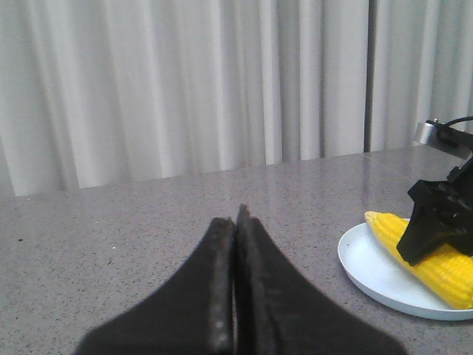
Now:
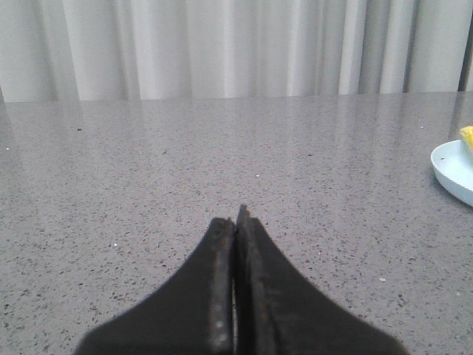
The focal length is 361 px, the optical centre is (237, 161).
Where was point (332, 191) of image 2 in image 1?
hidden
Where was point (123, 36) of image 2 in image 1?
[57, 133]
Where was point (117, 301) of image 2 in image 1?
out of view
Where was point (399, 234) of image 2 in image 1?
hidden
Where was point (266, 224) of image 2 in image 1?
hidden
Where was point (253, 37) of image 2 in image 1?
[183, 122]
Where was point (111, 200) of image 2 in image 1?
[66, 337]
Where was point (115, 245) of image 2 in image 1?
out of view
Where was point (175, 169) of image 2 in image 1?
[124, 286]
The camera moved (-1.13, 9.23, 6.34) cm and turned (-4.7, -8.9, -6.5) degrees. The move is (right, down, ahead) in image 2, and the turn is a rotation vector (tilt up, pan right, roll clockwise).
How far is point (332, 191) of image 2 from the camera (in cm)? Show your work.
Match in image 1: hidden, so can't triangulate
Estimated depth: about 35.1 cm
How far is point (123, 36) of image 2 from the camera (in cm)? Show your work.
Match in image 1: (57, 133)
Lens distortion: small
With the camera's turn undone = (57, 133) rotated by (4.7, 8.9, 6.5) degrees = (126, 89)
Shift in y = 89 - 36 = 53 px
Pixels from centre = 89 - 161 = -72 px
Depth = (focal length * move down - pixels from centre * move ahead) / shift = (361 * 9.23 - (-72) * 6.34) / 53 = (3332.03 - (-456.48)) / 53 = 3788.51 / 53 = 71.5 cm
